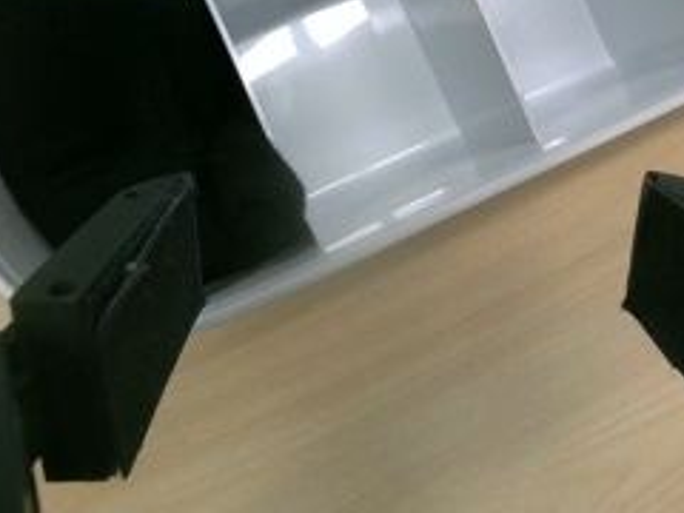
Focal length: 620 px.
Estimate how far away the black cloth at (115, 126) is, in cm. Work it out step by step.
True span: about 5.8 cm
Edges: (4, 173), (238, 75)
Span in the image = sqrt((238 - 4)^2 + (173 - 75)^2) = 254 px
Depth = focal length * true span / span in the image = 620 * 5.8 / 254 = 14.2 cm
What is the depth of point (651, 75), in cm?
18.3
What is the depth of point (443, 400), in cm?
20.9
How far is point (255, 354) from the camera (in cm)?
19.9
